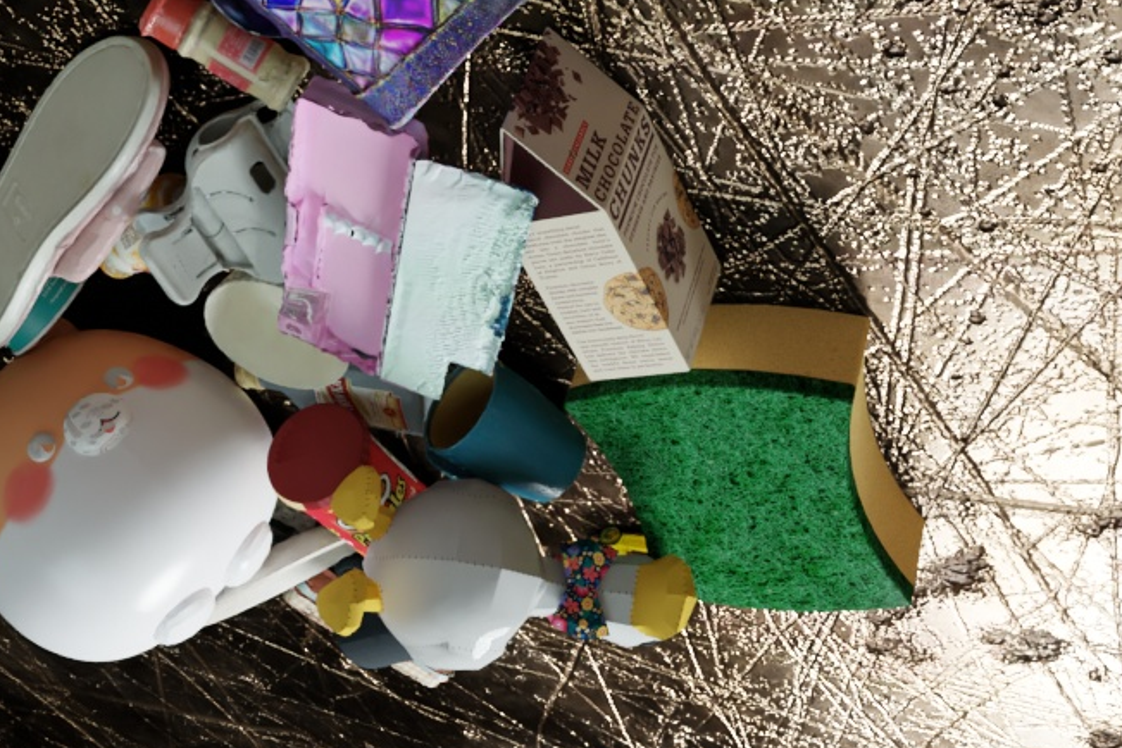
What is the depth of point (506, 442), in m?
1.156
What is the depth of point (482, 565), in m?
1.100
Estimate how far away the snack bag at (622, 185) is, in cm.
97.2
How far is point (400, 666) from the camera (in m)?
1.506
